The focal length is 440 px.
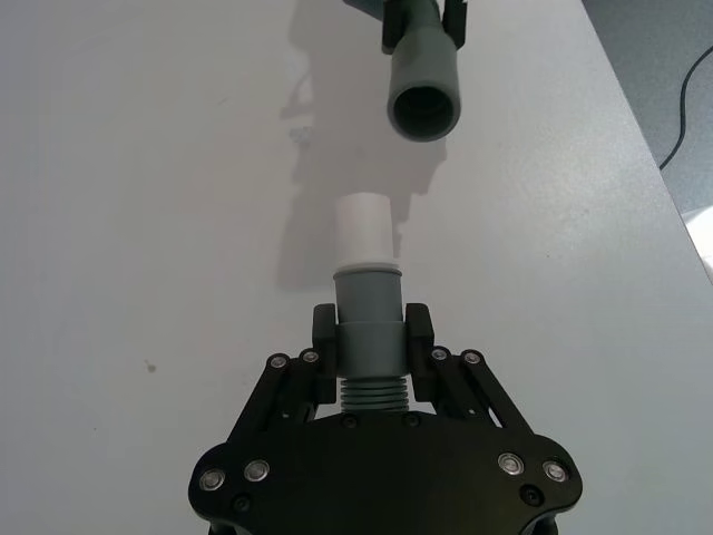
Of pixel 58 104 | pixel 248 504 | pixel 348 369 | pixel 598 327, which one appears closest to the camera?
pixel 248 504

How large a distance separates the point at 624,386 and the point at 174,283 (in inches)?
9.17

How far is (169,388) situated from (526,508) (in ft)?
0.641

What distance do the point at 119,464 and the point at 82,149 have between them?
0.636ft

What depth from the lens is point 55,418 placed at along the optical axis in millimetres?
230

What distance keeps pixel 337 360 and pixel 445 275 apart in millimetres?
96

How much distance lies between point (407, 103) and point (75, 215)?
0.720ft

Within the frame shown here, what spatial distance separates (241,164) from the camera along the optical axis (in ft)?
0.878

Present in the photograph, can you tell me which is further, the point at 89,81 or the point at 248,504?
the point at 89,81

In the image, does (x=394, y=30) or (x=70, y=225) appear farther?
(x=70, y=225)

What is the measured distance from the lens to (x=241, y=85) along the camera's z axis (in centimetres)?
28.8

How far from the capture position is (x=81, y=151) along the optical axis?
280 millimetres

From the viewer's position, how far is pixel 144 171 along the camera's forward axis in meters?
0.271

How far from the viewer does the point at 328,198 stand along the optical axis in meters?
0.252

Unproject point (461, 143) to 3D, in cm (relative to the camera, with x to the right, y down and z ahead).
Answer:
(6.1, -7.2, 25.2)

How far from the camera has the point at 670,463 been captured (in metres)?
0.183

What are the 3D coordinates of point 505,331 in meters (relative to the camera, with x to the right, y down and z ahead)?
(0.072, 0.030, 0.210)

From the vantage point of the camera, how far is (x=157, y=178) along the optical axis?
0.269 metres

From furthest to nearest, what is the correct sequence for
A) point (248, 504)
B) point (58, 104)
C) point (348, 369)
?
point (58, 104)
point (348, 369)
point (248, 504)

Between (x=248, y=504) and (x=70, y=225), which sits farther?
(x=70, y=225)

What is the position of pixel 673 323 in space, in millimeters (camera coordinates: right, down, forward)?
(148, 25, 202)

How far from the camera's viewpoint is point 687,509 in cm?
17.7

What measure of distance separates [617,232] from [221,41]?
0.911 feet
